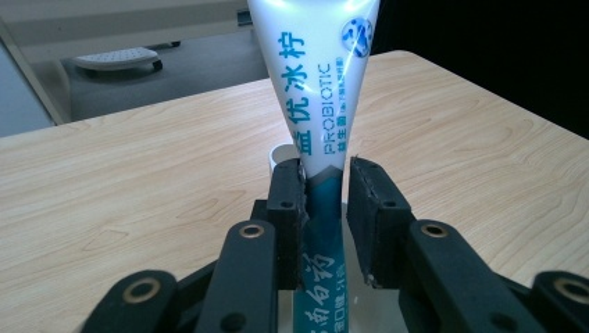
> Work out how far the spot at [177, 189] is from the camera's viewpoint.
27.1 cm.
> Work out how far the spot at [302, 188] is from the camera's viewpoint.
8.9 cm.
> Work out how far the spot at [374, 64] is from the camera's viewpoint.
48.1 cm.
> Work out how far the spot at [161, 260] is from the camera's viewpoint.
22.1 cm.
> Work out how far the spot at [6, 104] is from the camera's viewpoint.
107.0 cm.
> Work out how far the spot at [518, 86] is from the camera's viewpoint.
82.5 cm.
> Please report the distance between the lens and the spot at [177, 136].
32.7 cm.
